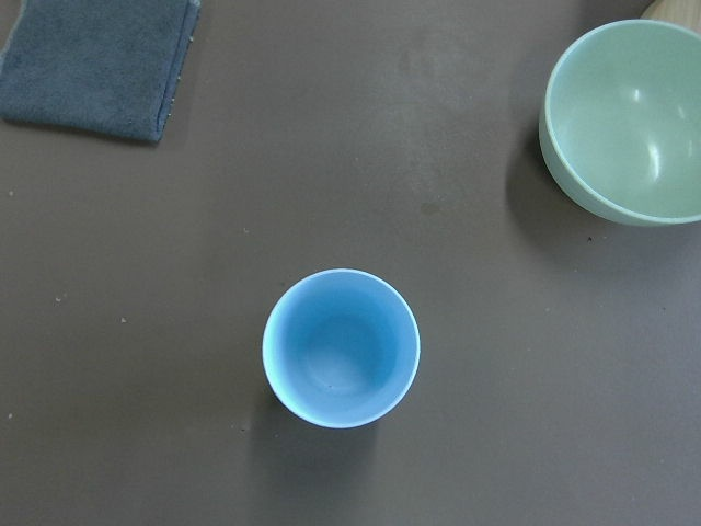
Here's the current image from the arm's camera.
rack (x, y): No rack in view.
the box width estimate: Not in frame.
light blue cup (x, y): (341, 347)
